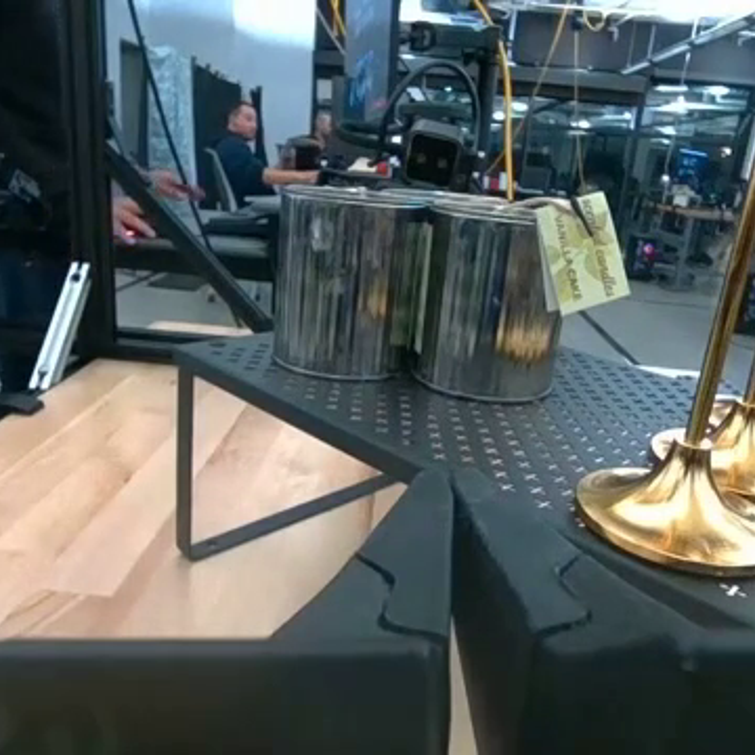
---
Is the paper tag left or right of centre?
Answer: Right.
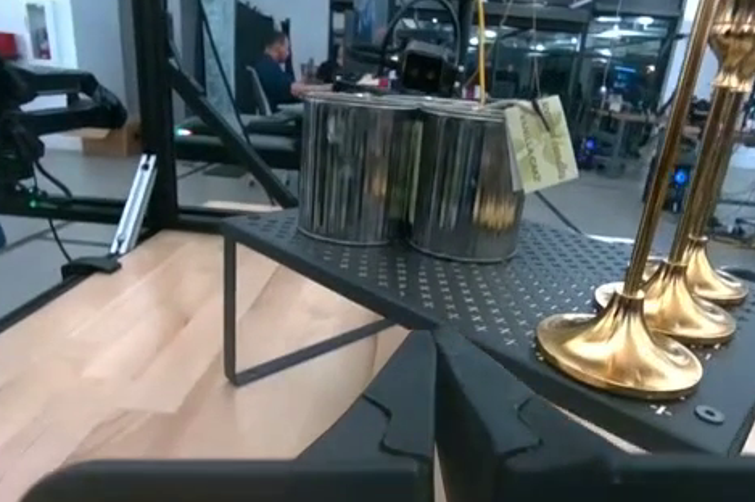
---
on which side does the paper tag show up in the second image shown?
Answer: Right.
